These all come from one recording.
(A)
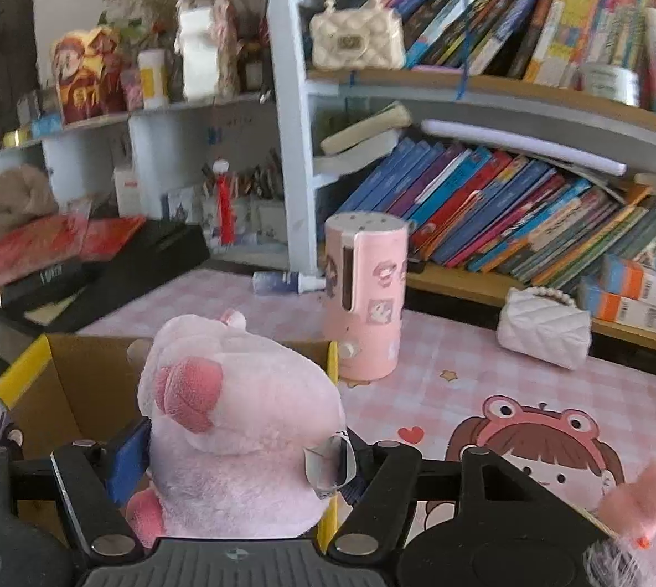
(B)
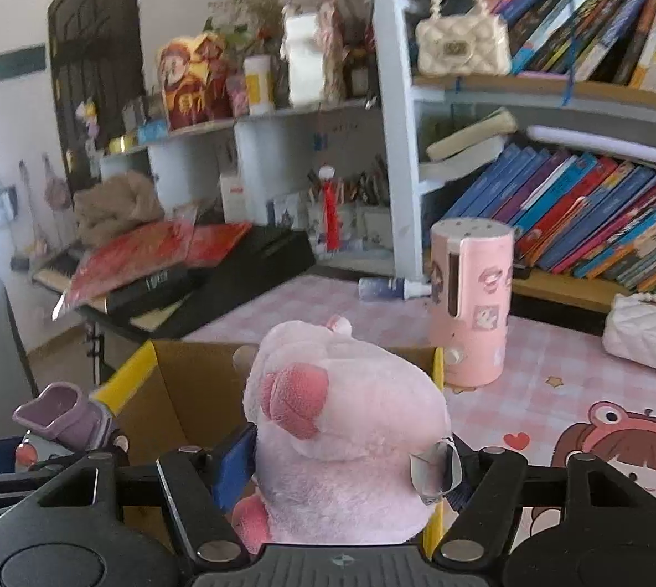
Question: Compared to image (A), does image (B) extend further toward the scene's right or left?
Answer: left

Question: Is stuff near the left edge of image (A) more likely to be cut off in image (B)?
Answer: no

